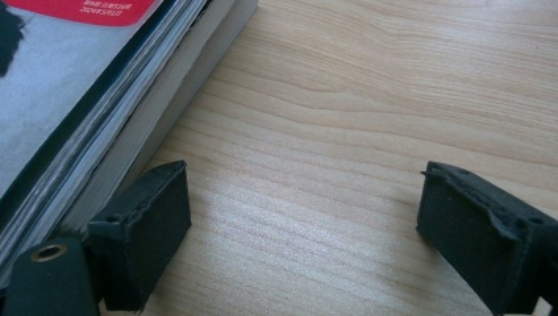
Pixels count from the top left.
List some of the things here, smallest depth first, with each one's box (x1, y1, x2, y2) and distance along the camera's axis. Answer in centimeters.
book: [0, 0, 257, 287], 8.0 cm
book: [0, 1, 161, 195], 8.7 cm

